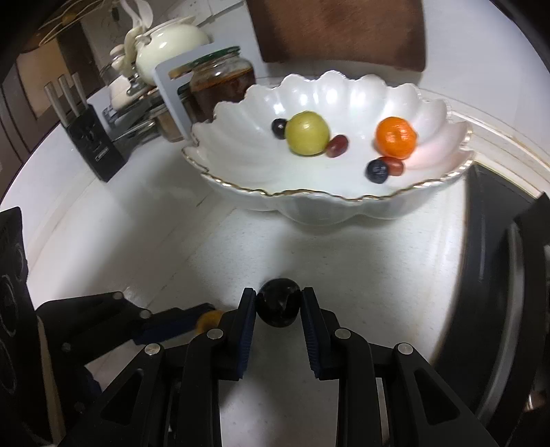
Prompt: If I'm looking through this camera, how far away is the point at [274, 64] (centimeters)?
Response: 30

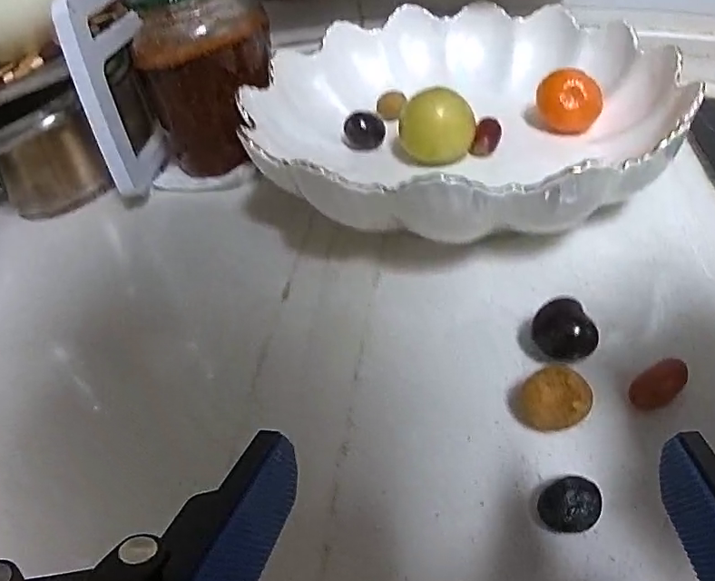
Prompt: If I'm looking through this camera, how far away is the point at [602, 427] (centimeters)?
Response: 20

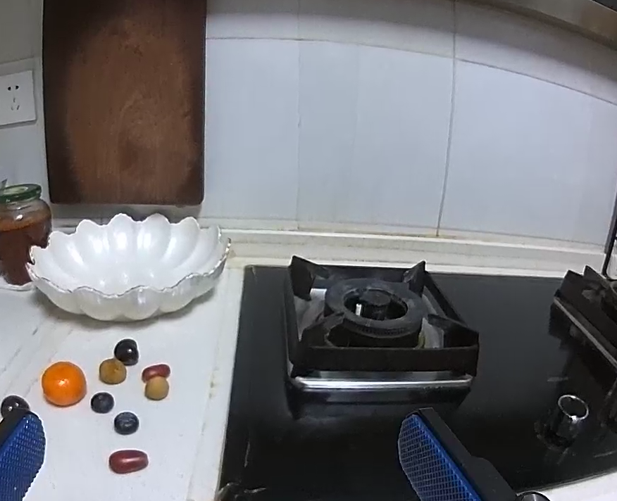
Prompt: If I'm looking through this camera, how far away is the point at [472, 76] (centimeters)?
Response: 66

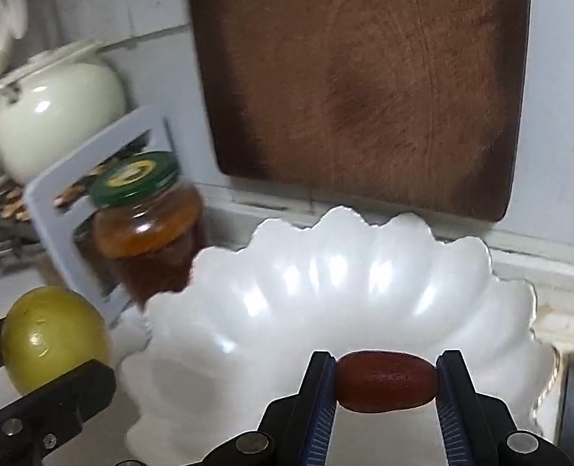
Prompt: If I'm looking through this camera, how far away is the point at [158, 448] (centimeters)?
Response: 23

